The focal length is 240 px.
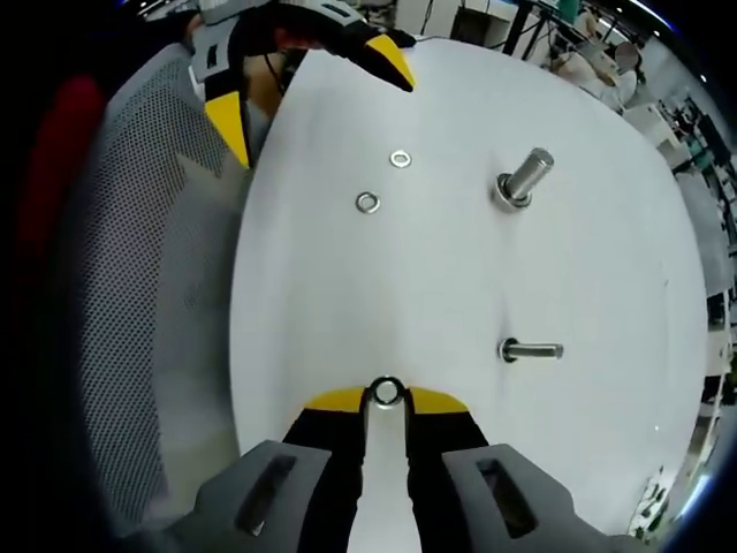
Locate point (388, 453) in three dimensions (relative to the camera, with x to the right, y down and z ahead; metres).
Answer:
(0.009, 0.125, 0.147)

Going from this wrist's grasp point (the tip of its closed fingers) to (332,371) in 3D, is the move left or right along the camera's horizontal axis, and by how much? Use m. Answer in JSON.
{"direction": "left", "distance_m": 0.035}

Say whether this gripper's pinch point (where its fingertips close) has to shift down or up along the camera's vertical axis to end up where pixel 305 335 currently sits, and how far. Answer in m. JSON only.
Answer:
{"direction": "up", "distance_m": 0.024}

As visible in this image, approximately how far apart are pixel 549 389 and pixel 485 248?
0.451ft

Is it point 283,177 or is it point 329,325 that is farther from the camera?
point 283,177

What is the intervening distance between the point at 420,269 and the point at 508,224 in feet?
0.303

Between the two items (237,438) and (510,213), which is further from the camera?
(510,213)

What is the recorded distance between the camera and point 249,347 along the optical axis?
16.3cm

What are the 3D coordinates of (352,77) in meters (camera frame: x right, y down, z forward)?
(-0.030, -0.262, 0.231)

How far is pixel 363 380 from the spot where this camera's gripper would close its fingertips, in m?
0.037

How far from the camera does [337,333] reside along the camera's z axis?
16.6cm

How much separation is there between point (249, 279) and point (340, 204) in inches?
3.69

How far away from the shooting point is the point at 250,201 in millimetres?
189

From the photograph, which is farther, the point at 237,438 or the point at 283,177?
the point at 283,177

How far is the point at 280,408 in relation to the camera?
153 millimetres

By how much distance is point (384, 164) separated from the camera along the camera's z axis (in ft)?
0.645

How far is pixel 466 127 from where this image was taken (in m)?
0.211

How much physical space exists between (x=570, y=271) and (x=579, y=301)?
3.1cm

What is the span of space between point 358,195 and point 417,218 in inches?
2.00

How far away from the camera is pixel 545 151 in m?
0.127

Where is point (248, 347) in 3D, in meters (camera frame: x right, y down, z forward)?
(-0.097, 0.049, 0.163)

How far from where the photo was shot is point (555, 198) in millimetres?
195

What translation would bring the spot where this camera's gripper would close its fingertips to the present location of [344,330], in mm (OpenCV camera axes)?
(-26, -28, 41)

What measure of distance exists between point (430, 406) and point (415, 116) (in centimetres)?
25.7

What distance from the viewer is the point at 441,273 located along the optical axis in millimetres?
176
